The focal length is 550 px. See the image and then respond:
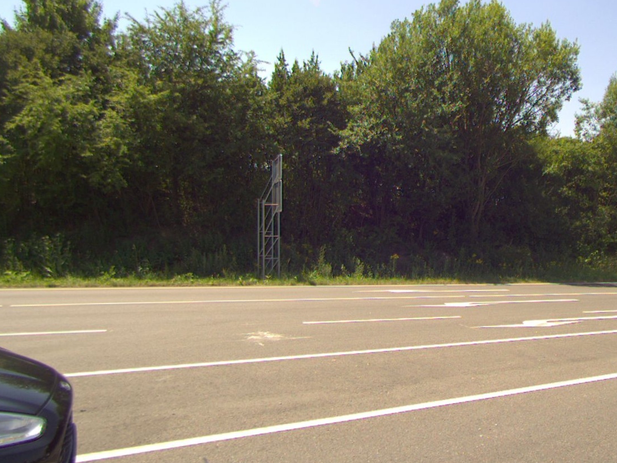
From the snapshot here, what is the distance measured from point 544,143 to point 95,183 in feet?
74.5

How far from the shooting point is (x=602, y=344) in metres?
7.15

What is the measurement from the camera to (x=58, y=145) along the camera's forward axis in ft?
66.4

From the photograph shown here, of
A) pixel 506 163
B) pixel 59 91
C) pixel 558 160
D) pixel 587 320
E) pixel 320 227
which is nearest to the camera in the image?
pixel 587 320

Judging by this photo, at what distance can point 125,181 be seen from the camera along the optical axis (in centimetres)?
2273

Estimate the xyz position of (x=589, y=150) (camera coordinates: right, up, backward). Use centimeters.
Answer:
(1436, 402, -2670)

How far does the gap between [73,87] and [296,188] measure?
8.54 meters

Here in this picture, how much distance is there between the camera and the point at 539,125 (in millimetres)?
22615

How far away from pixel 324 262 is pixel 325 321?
10621 millimetres

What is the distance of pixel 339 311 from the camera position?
10.5m

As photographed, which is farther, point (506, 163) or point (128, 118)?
point (506, 163)

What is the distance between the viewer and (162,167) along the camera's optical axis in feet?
68.9

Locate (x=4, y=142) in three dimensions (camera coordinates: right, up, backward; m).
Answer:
(-9.93, 2.82, -20.18)

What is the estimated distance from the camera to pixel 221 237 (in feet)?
75.2

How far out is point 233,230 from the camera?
23.6m

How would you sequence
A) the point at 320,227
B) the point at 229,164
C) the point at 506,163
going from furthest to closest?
the point at 506,163, the point at 320,227, the point at 229,164

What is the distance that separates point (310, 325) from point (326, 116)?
50.7 ft

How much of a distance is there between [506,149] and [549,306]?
64.2 feet

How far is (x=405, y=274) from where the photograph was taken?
2030cm

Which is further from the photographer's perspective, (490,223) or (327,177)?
(490,223)

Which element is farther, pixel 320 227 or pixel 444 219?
pixel 444 219

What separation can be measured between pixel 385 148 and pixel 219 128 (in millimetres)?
6513

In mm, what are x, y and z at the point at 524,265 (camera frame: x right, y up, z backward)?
(8807, -1324, -21647)
